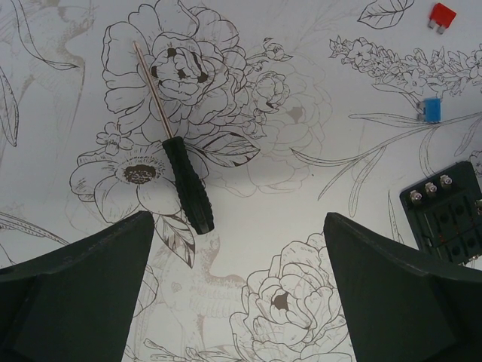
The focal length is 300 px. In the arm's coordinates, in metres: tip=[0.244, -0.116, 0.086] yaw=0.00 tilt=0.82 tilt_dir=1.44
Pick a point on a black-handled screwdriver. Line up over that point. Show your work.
Black-handled screwdriver: pixel (184, 181)
Where the gripper would land: (218, 198)
Offset right in the image ≈ -0.025 m
Offset up in the image ≈ 0.014 m
Image right, in the arm's axes = (cos(yaw), sin(yaw)) = (cos(0.00), sin(0.00)) = (1.000, 0.000)
Image up, in the arm's axes = (-sin(yaw), cos(yaw)) = (0.000, 1.000)
Move = offset right × image right + offset up × image up = -0.025 × (1.000, 0.000) + 0.014 × (0.000, 1.000) = (-0.025, 0.014) m
New position = tip + move = (0.244, -0.116) + (-0.025, 0.014) = (0.219, -0.102) m
Length of the move = √((-0.025)² + 0.014²) = 0.029 m
Lined up to begin with (within 0.02 m)? 0.029 ≥ 0.02, so no
